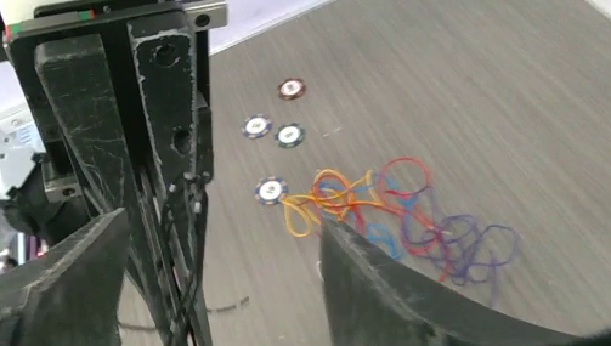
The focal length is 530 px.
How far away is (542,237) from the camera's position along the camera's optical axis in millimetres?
566

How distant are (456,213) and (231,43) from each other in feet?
1.465

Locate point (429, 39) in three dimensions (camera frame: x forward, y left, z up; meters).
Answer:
(0.755, -0.168, 0.185)

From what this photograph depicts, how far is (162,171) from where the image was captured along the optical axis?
0.610 ft

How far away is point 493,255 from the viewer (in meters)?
0.564

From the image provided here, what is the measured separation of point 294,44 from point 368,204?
307 millimetres

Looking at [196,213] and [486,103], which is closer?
[196,213]

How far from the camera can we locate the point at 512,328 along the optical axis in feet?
0.255

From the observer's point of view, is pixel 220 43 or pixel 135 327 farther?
pixel 220 43

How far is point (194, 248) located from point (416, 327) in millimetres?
128

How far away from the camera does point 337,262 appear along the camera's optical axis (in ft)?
0.409

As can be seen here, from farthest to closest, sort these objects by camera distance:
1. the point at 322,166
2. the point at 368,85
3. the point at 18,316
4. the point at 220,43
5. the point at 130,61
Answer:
the point at 220,43, the point at 368,85, the point at 322,166, the point at 130,61, the point at 18,316

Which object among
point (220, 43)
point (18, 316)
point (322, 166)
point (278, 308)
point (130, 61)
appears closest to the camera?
point (18, 316)

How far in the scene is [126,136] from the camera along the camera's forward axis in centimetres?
18.7

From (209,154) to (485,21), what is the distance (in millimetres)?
651

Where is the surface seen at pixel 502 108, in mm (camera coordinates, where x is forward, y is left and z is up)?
(666, -232, 78)

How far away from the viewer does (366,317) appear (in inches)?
3.97

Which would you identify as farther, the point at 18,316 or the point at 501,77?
the point at 501,77

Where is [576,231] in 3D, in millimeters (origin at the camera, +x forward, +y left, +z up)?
(564, -267, -58)

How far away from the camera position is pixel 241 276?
0.599 m

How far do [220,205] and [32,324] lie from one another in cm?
59.0

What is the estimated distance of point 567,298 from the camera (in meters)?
0.528

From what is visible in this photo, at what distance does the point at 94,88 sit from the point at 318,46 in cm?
64.9
